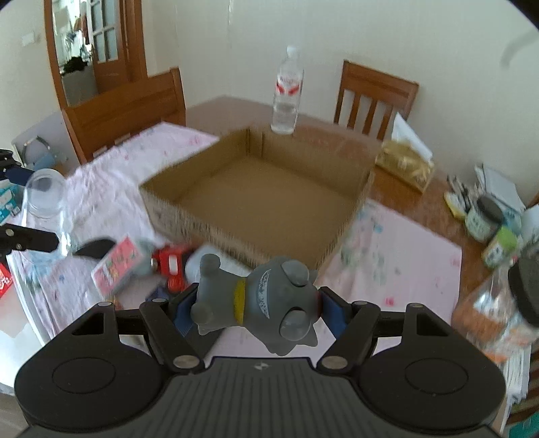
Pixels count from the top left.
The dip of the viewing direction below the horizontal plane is 45 degrees.
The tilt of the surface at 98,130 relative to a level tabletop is 77 degrees.
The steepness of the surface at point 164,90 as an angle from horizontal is 76 degrees.
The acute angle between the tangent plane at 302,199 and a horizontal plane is 0 degrees.
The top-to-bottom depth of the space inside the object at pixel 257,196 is 6.6 centimeters.
